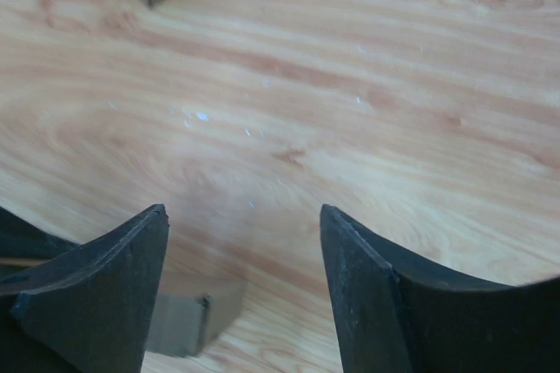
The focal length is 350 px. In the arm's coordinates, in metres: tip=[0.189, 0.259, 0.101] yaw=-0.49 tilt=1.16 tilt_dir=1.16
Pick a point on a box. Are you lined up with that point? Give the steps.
Box: at (199, 299)
Going straight down, the gripper lands at: (263, 237)
Offset right in the picture ≈ -0.017 m
Offset up in the picture ≈ -0.034 m
Picture right, in the arm's axes = (cos(yaw), sin(yaw)) = (cos(-0.49), sin(-0.49)) = (0.882, -0.471)
Picture up, in the arm's axes = (-sin(yaw), cos(yaw)) = (0.471, 0.882)
Move = offset right × picture right + offset up × picture up = -0.017 × (0.882, -0.471) + (-0.034) × (0.471, 0.882) = (-0.031, -0.022) m
New position = tip + move = (0.189, 0.259) + (-0.031, -0.022) = (0.158, 0.237) m
Length of the move = √((-0.031)² + (-0.022)²) = 0.038 m
Lined up (within 0.02 m)? 0.038 ≥ 0.02, so no
